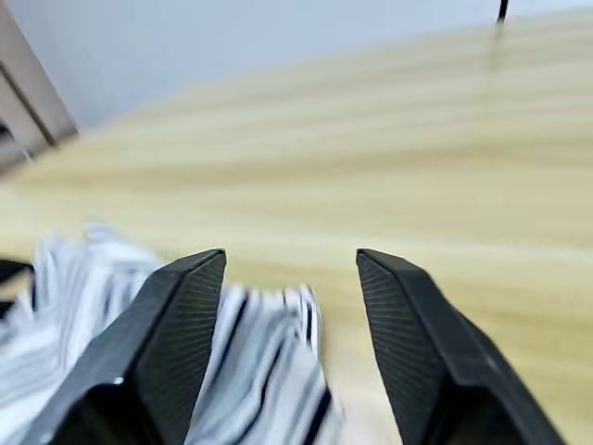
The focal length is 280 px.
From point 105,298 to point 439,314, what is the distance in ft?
0.623

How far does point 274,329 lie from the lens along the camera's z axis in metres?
0.140

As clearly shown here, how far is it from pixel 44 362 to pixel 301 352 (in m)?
0.153

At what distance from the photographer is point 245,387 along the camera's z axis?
0.125 meters

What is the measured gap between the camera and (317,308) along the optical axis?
5.62 inches

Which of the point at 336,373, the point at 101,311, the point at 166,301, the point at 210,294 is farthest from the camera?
the point at 101,311

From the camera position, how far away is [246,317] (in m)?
0.150

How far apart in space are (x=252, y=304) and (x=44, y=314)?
146mm

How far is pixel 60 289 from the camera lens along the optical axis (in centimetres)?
20.0

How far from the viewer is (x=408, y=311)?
6.3cm

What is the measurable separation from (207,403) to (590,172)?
26.5 cm

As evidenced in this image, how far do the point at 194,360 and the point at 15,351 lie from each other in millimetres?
172

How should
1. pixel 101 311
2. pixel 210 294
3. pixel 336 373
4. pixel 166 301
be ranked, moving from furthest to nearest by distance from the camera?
pixel 101 311
pixel 336 373
pixel 210 294
pixel 166 301

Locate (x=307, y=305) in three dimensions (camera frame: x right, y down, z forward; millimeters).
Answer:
(6, 34, 143)

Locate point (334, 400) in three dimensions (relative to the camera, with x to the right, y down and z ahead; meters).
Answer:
(0.015, 0.065, 0.113)

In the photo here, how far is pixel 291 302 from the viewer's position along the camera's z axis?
0.489 feet

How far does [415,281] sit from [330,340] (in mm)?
73

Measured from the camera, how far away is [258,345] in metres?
0.137

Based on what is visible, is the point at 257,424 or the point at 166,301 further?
the point at 257,424

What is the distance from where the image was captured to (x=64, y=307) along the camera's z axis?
0.185m

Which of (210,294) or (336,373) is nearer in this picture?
(210,294)

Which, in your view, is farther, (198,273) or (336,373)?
(336,373)

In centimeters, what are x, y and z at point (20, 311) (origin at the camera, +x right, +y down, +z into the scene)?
(-19.4, 5.1, 19.6)
